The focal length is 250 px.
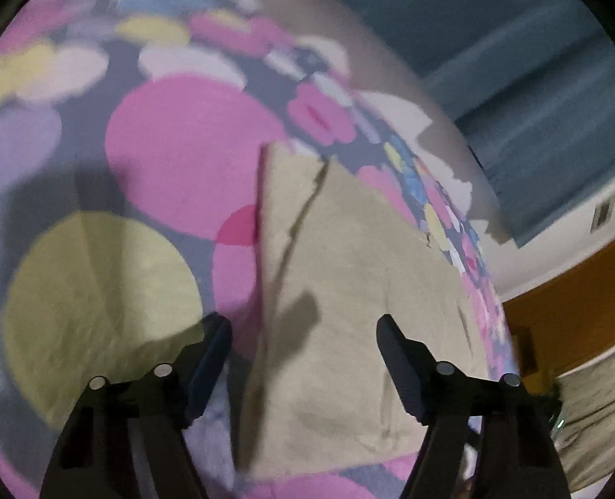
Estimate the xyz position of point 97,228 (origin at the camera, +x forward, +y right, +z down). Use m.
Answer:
(0.084, -0.095, -0.010)

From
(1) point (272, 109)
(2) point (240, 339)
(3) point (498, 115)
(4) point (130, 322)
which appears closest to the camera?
(4) point (130, 322)

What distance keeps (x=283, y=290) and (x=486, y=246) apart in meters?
1.48

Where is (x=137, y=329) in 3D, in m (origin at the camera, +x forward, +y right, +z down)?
(0.081, -0.069, 0.032)

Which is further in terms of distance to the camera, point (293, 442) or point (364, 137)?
point (364, 137)

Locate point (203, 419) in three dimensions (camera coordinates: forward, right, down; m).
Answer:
(0.079, -0.042, 0.070)

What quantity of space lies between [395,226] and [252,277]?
8.64 inches

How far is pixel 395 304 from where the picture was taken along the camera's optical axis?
0.22 m

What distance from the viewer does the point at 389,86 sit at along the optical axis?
545 millimetres

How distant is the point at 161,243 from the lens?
10.5 cm

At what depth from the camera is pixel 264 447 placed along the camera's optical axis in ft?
0.28

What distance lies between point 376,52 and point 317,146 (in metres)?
0.46

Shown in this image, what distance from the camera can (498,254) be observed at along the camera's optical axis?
4.119 feet

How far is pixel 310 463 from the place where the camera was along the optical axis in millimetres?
92

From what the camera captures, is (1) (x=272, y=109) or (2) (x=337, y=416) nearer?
(2) (x=337, y=416)

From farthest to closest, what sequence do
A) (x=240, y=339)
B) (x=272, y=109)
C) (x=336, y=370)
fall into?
1. (x=272, y=109)
2. (x=336, y=370)
3. (x=240, y=339)

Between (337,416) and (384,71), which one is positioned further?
(384,71)

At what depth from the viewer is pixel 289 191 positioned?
0.18 meters

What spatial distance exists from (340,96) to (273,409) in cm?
48.9

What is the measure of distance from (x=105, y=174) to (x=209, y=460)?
14.4 cm

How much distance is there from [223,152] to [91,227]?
10.4cm

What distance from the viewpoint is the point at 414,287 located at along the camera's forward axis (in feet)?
0.88

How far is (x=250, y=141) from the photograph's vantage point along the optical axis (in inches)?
7.31
